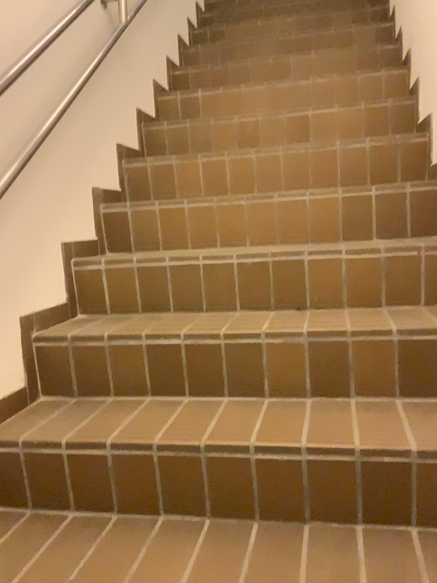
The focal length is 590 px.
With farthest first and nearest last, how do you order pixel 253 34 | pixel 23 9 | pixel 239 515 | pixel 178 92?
pixel 253 34 → pixel 178 92 → pixel 23 9 → pixel 239 515

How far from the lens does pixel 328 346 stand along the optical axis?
4.87 ft

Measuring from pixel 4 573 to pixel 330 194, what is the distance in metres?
1.50

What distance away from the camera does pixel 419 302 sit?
1.67 metres

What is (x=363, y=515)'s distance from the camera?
1.23 meters

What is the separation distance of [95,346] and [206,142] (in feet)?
4.02

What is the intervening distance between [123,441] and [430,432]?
671mm

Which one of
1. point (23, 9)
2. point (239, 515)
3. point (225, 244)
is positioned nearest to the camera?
point (239, 515)

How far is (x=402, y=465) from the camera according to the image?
1187 millimetres

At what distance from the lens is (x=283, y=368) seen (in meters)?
1.49

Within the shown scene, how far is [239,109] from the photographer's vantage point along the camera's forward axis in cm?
269

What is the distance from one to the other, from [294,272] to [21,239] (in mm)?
780

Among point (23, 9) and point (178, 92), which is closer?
point (23, 9)

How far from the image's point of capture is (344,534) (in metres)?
1.19

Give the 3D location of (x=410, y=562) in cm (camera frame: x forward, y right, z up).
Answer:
(111, 36, -50)

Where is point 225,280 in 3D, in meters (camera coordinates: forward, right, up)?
(1.77, 0.02, 0.03)

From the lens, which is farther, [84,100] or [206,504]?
[84,100]

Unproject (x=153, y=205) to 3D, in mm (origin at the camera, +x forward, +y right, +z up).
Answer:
(2100, -231, 306)

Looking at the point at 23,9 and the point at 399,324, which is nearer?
the point at 399,324

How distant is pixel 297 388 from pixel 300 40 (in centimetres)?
250

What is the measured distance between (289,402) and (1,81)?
3.63ft

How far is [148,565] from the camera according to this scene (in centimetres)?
113

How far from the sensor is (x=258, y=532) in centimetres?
123
